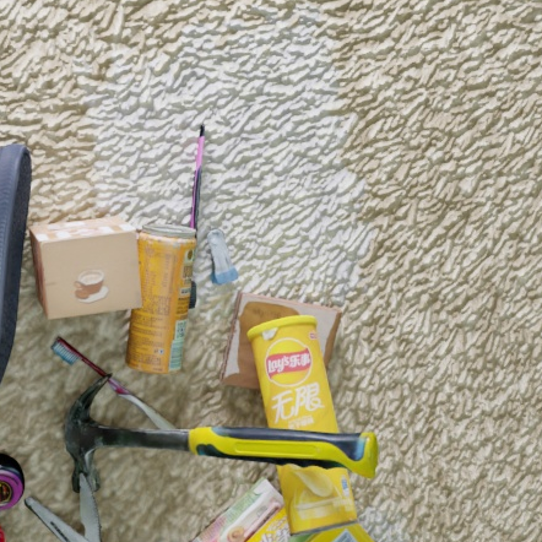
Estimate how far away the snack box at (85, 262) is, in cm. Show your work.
Edge pixels: (35, 273), (138, 260)
Physical size across the line of sight ≈ 10.1 cm
Apparent size = √((138 - 35)² + (273 - 260)²) = 104 px
Focal length ≈ 1130 px
Depth = focal length · physical size / apparent size = 1130 · 10.1 / 104 = 109.7 cm
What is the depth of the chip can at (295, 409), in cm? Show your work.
Edge pixels: (281, 317), (327, 528)
Physical size across the line of sight ≈ 21.6 cm
Apparent size = √((327 - 281)² + (528 - 317)²) = 216 px
Depth = focal length · physical size / apparent size = 1130 · 21.6 / 216 = 113.0 cm
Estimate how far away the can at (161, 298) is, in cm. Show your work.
Edge pixels: (168, 224), (154, 373)
Physical size across the line of sight ≈ 15.0 cm
Apparent size = √((168 - 154)² + (373 - 224)²) = 150 px
Depth = focal length · physical size / apparent size = 1130 · 15.0 / 150 = 113.0 cm
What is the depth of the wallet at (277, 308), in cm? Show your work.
Edge pixels: (229, 337), (331, 354)
Physical size across the line of sight ≈ 11.0 cm
Apparent size = √((331 - 229)² + (354 - 337)²) = 103 px
Depth = focal length · physical size / apparent size = 1130 · 11.0 / 103 = 120.7 cm
